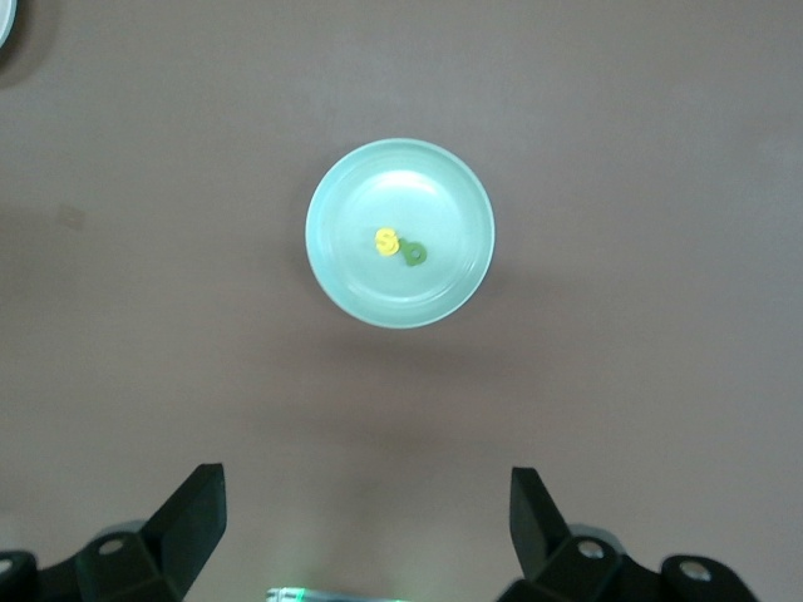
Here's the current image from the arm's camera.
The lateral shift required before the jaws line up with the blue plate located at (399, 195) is 0.3 inches to the right.
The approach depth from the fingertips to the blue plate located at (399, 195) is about 14.8 inches.
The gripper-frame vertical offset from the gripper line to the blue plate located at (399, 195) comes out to 5.2 inches up.
